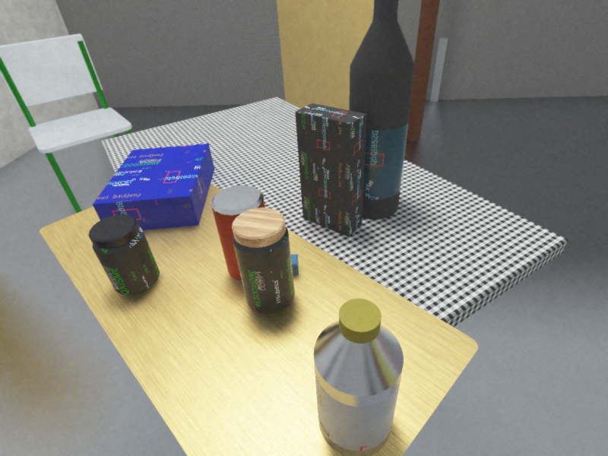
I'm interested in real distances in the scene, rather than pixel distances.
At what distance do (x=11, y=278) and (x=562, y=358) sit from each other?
7.450 ft

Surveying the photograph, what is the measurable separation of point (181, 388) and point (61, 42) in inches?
86.41

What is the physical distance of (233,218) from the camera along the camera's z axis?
43.3 cm

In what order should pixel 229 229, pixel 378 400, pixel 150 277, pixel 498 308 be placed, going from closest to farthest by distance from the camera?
pixel 378 400
pixel 229 229
pixel 150 277
pixel 498 308

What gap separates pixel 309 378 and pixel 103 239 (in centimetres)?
29.3

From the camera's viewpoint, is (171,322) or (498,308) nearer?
(171,322)

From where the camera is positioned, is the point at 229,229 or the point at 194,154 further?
the point at 194,154

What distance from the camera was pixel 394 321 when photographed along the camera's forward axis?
1.434 feet

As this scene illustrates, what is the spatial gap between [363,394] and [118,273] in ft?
1.169

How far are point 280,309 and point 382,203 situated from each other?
251 millimetres

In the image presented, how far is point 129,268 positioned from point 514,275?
20.08 inches

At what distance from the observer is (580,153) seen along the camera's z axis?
7.584ft

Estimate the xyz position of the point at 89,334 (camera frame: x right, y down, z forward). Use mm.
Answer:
(-826, 411, 1390)

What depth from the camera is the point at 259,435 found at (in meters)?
0.342

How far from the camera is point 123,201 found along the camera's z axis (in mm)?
583

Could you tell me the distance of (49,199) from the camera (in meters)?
2.240

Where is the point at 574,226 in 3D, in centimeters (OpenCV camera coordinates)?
(129.8, -0.9, 173.6)

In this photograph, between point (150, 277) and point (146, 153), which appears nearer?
point (150, 277)

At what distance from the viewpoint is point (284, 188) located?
70.4 cm

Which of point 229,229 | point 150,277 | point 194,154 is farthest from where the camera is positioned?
point 194,154

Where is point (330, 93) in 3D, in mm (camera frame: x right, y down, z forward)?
(133, -683, 1830)

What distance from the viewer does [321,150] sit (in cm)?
51.2

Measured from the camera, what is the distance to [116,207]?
0.588 meters
